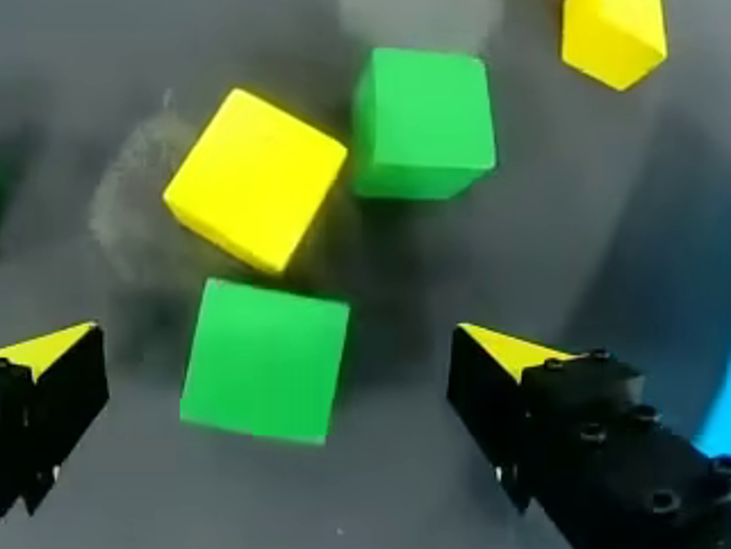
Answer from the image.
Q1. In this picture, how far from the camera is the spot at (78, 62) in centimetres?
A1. 11.3 cm

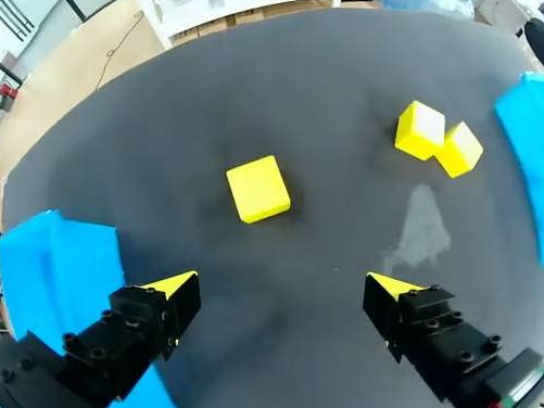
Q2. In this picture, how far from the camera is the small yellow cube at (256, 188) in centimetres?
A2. 12.9 cm

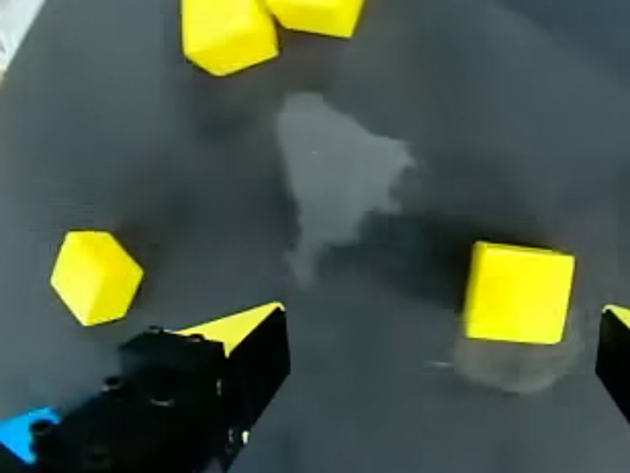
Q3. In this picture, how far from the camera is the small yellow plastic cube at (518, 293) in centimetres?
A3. 12.3 cm

